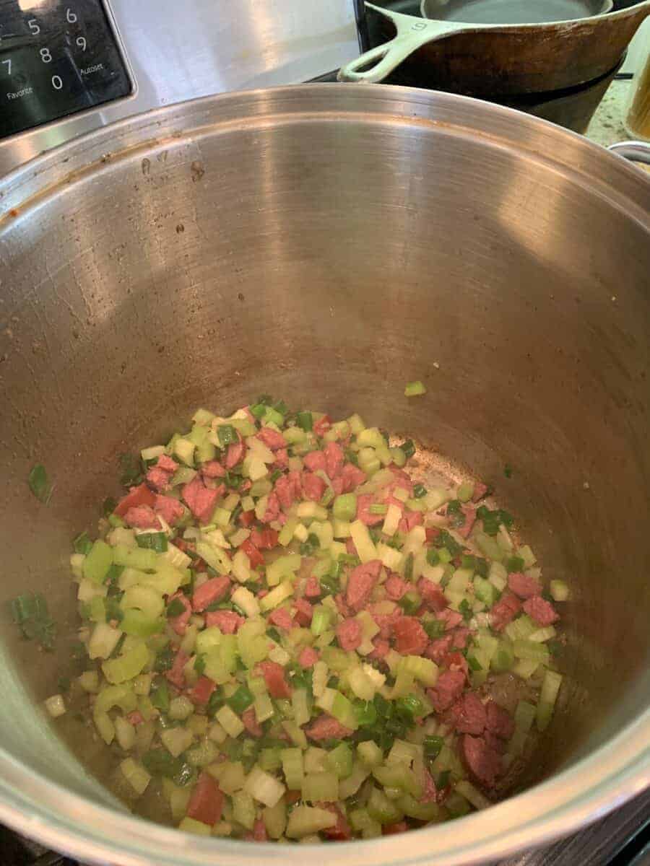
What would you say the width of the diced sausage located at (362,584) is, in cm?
1.4 centimetres

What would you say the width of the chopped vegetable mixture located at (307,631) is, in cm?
24.5 centimetres

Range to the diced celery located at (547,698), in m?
0.389 metres

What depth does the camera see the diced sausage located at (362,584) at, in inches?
17.0 inches

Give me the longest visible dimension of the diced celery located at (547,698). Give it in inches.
1.1 inches

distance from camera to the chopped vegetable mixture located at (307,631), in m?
0.421 metres

